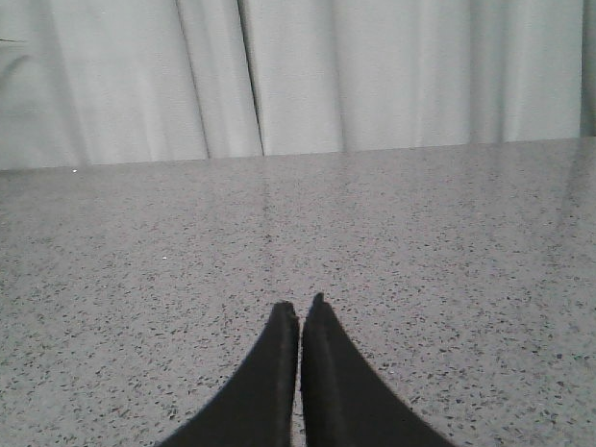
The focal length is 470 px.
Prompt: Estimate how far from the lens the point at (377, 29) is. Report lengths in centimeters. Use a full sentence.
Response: Relative to the camera, the point at (377, 29) sits at a depth of 55.9 cm.

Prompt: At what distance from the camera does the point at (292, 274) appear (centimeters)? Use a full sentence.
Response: Looking through the camera, the point at (292, 274) is about 33.1 cm away.

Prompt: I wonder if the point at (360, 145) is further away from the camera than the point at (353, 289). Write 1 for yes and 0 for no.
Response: 1

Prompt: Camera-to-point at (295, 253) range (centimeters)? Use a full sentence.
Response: The point at (295, 253) lies at roughly 35.8 cm from the camera.

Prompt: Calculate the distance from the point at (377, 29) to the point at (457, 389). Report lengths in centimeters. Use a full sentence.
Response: distance from the point at (377, 29) to the point at (457, 389) is roughly 45.6 cm

